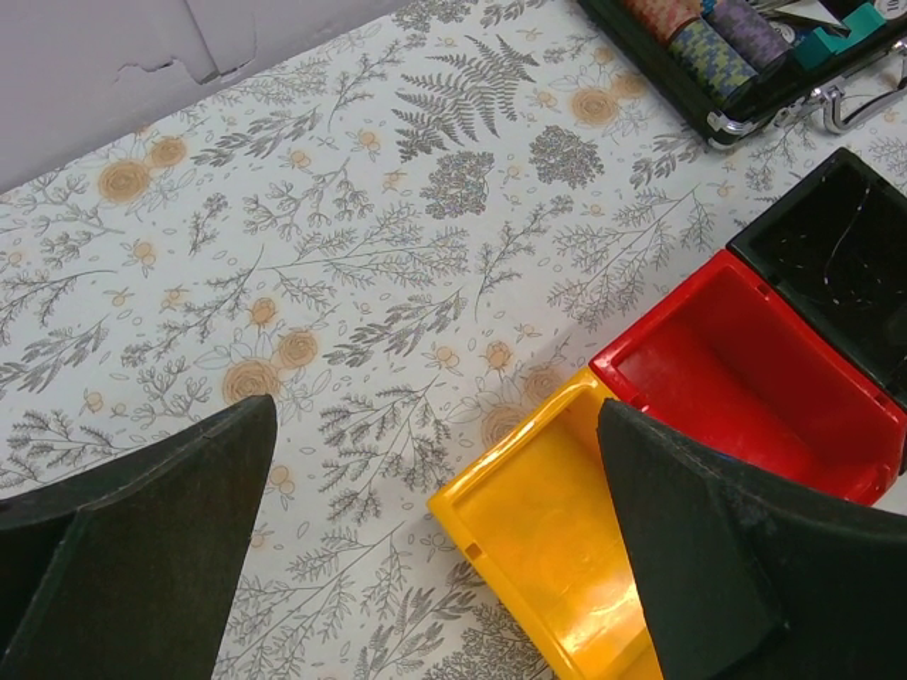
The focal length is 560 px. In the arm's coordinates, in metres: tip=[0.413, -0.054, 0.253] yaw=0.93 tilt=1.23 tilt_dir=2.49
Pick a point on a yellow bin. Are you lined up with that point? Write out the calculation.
Yellow bin: at (527, 513)
Going straight down, the gripper lands at: (431, 494)
Gap right in the image ≈ 0.063 m
Gap up in the image ≈ -0.013 m
Image right, in the arm's axes = (cos(yaw), sin(yaw)) = (cos(0.93), sin(0.93)) = (0.598, 0.802)
Image up, in the arm's axes = (-sin(yaw), cos(yaw)) = (-0.802, 0.598)
Move = gap right · image right + gap up · image up = 0.063 · (0.598, 0.802) + (-0.013) · (-0.802, 0.598) = (0.048, 0.043) m
Goal = tip + move = (0.413, -0.054) + (0.048, 0.043) = (0.461, -0.011) m
Distance to move = √(0.048² + 0.043²) = 0.064 m
Lined up (within 0.02 m)? 0.064 ≥ 0.02, so no
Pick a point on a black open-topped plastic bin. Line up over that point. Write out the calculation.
Black open-topped plastic bin: at (826, 247)
Going straight down, the gripper lands at: (431, 494)
Gap right in the image ≈ 0.275 m
Gap up in the image ≈ 0.164 m
Image right, in the arm's axes = (cos(yaw), sin(yaw)) = (cos(0.93), sin(0.93)) = (0.598, 0.802)
Image up, in the arm's axes = (-sin(yaw), cos(yaw)) = (-0.802, 0.598)
Move = gap right · image right + gap up · image up = 0.275 · (0.598, 0.802) + 0.164 · (-0.802, 0.598) = (0.033, 0.319) m
Goal = tip + move = (0.413, -0.054) + (0.033, 0.319) = (0.446, 0.265) m
Distance to move = √(0.033² + 0.319²) = 0.321 m
Lined up already (within 0.02 m)? 0.321 ≥ 0.02, so no
